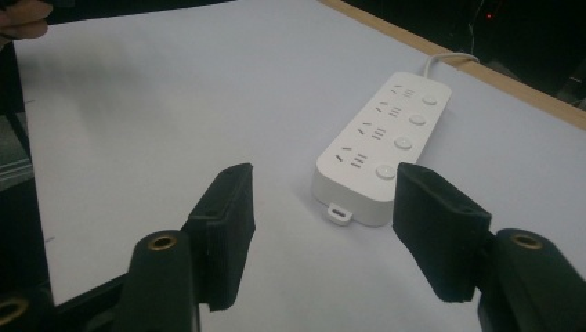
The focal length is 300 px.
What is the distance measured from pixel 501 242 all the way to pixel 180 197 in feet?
0.719

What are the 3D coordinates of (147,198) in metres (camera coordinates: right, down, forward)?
(-0.114, 0.026, 0.234)

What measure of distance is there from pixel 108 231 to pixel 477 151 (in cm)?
33.6

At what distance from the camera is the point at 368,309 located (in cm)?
18.7

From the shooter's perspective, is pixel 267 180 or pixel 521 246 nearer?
pixel 521 246

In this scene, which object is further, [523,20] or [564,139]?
[523,20]

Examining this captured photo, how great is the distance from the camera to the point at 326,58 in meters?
0.429

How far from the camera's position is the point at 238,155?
276 millimetres

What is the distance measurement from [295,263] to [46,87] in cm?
34.0

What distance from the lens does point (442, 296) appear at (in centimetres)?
7.6

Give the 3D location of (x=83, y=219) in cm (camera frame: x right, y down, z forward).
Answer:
(-15.2, 3.9, 21.7)

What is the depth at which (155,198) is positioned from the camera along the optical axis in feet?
0.771

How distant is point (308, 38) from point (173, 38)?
20.7cm

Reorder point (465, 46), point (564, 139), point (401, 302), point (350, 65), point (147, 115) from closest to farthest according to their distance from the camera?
point (401, 302)
point (147, 115)
point (564, 139)
point (350, 65)
point (465, 46)

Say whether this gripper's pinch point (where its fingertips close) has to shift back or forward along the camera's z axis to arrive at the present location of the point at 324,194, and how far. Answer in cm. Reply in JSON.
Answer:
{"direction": "forward", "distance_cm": 12.1}

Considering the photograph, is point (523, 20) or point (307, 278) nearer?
point (307, 278)

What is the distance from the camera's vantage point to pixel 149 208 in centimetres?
22.8

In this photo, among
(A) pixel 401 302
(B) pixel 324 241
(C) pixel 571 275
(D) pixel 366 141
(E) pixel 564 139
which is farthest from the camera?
(E) pixel 564 139

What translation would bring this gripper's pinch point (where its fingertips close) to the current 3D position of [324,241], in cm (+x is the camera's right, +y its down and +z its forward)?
(1.4, 4.9, 10.7)

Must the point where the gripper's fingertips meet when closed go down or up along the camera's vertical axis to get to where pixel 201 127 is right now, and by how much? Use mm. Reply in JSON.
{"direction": "up", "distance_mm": 44}

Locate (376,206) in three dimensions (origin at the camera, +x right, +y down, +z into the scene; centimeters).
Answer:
(5.9, 2.9, 21.2)

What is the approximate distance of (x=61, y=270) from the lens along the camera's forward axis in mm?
190

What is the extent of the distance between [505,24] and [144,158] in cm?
212.6

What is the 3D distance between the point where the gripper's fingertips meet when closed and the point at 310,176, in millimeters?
152

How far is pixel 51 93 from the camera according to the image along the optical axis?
32.6cm

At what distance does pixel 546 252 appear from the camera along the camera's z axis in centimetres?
6.2

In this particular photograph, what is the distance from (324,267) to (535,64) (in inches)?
78.92
